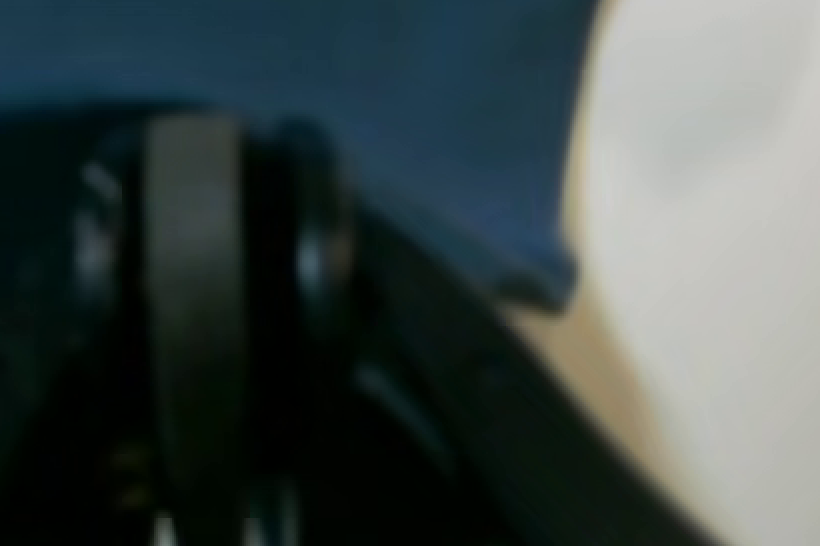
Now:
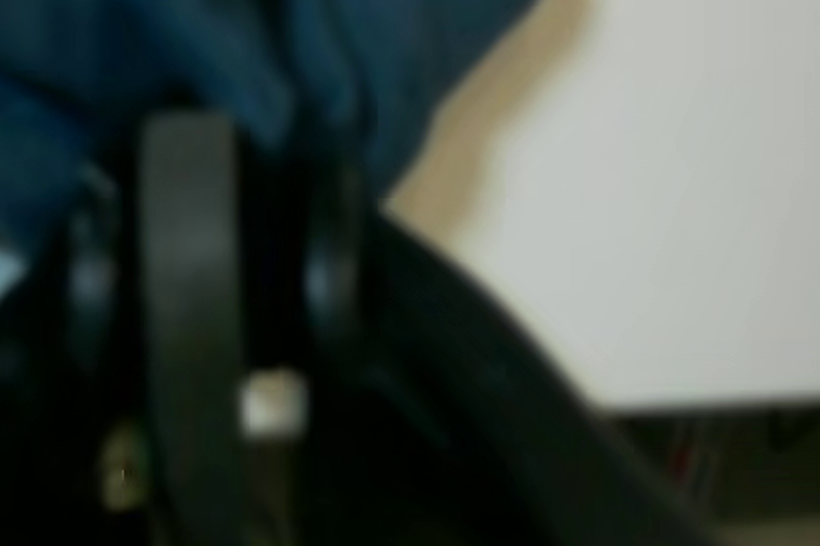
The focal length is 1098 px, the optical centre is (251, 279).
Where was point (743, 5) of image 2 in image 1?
[755, 337]
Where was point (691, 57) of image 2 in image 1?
[727, 371]
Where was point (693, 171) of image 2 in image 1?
[743, 444]
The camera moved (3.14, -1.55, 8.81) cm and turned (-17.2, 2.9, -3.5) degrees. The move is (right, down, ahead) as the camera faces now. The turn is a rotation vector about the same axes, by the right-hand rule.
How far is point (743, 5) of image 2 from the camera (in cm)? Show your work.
Same point in image 1: (755, 337)
Lens distortion: small
Without the rotation = (755, 337) rotated by (17.2, -2.9, 3.5) degrees = (706, 34)
Shift in x = 706 − 743 = -37 px
Pixels from centre = 706 − 251 = 455 px
Depth = (focal length × move right − pixels from centre × move ahead) ÷ shift = (1098 × 3.14 − 455 × 8.81) ÷ (-37) = (3447.72 − 4008.55) ÷ (-37) = -560.83 ÷ (-37) = 15.2 cm
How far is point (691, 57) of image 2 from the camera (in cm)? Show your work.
Same point in image 1: (727, 371)
Lens distortion: small
Without the rotation = (727, 371) rotated by (17.2, -2.9, 3.5) degrees = (673, 67)
Shift in x = 673 − 691 = -18 px
Pixels from centre = 673 − 251 = 422 px
Depth = (focal length × move right − pixels from centre × move ahead) ÷ shift = (1098 × 3.14 − 422 × 8.81) ÷ (-18) = (3447.72 − 3717.82) ÷ (-18) = -270.1 ÷ (-18) = 15.0 cm
